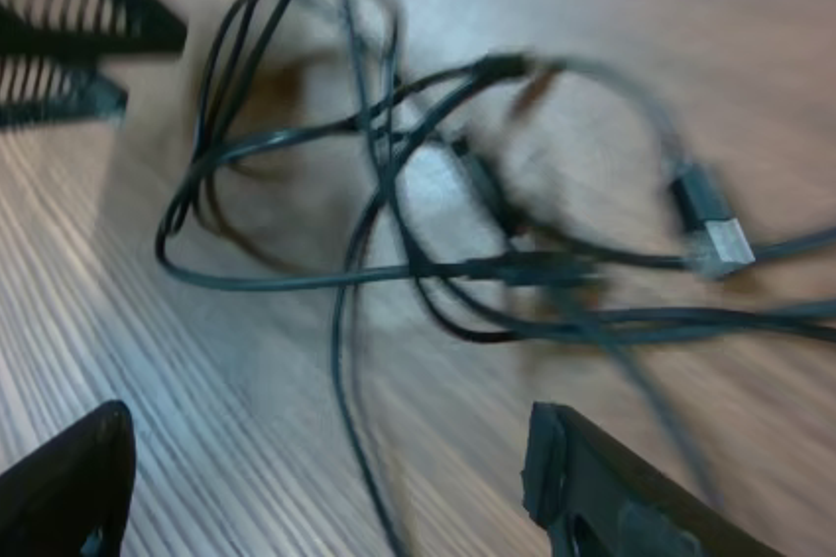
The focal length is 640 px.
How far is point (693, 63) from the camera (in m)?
0.189
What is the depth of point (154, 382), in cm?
26.1
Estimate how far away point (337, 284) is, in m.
0.229
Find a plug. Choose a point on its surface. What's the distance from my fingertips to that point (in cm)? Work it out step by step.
Where the fingertips would meet: at (338, 435), depth ≈ 9.5 cm
Plug: at (720, 250), depth ≈ 16.5 cm
Forward = object depth − fingertip depth = 16.5 − 9.5 = 7.0 cm
Right of the fingertips ≈ 9.9 cm
Down from the fingertips ≈ -2.2 cm
Straight-line distance = √(forward² + right² + down²) = √(7.0² + 9.9² + (-2.2)²) = 12.3 cm
